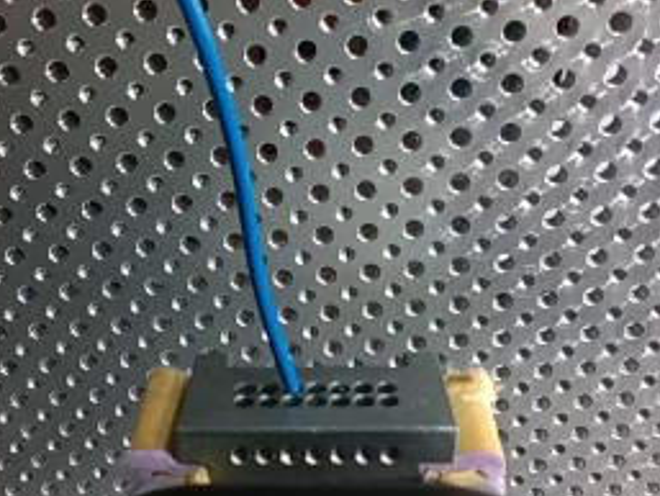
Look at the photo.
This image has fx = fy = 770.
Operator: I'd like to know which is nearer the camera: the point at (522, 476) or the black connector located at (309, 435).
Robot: the black connector located at (309, 435)
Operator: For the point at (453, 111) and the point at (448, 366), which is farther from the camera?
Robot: the point at (448, 366)
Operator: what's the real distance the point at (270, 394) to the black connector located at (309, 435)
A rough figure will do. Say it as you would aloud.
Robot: one centimetre
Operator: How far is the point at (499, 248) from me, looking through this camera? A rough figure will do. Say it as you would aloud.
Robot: thirty-five centimetres
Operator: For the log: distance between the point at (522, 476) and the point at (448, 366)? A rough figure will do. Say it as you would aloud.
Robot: eight centimetres
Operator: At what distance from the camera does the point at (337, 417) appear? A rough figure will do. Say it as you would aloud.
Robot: eleven centimetres
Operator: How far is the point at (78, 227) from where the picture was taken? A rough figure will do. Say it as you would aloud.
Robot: thirty-five centimetres
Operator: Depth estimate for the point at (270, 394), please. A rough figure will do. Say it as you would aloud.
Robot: eleven centimetres
